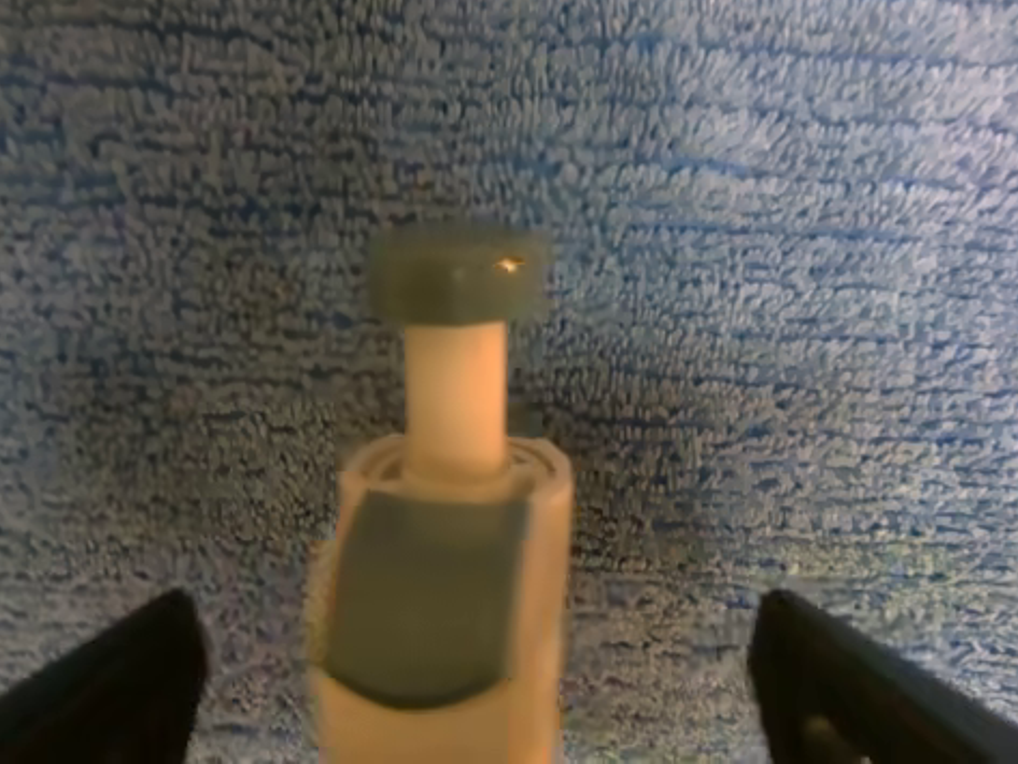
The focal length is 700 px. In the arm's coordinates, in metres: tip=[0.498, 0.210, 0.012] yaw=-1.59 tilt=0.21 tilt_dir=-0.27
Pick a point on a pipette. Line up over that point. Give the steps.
Pipette: pixel (440, 614)
Going straight down, the gripper lands at: (461, 637)
Offset right in the picture ≈ -0.002 m
Offset up in the picture ≈ 0.013 m
Picture right, in the arm's axes = (cos(yaw), sin(yaw)) = (cos(-1.59), sin(-1.59)) = (-0.019, -1.000)
Picture up, in the arm's axes = (-sin(yaw), cos(yaw)) = (1.000, -0.019)
Move = offset right × picture right + offset up × picture up = -0.002 × (-0.019, -1.000) + 0.013 × (1.000, -0.019) = (0.013, 0.002) m
New position = tip + move = (0.498, 0.210) + (0.013, 0.002) = (0.511, 0.212) m
Distance to move = √(0.013² + 0.002²) = 0.013 m
Lined up before the move (within 0.02 m)? 0.013 < 0.02, so yes
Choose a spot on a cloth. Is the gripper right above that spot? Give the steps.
Cloth: pixel (861, 246)
Going straight down, the gripper lands at: (461, 637)
Offset right in the picture ≈ 0.054 m
Offset up in the picture ≈ 0.053 m
Picture right, in the arm's axes = (cos(yaw), sin(yaw)) = (cos(-1.59), sin(-1.59)) = (-0.019, -1.000)
Picture up, in the arm's axes = (-sin(yaw), cos(yaw)) = (1.000, -0.019)
Move = offset right × picture right + offset up × picture up = 0.054 × (-0.019, -1.000) + 0.053 × (1.000, -0.019) = (0.052, -0.055) m
New position = tip + move = (0.498, 0.210) + (0.052, -0.055) = (0.550, 0.155) m
Distance to move = √(0.052² + (-0.055)²) = 0.076 m
Lined up (within 0.02 m)? 0.076 ≥ 0.02, so no
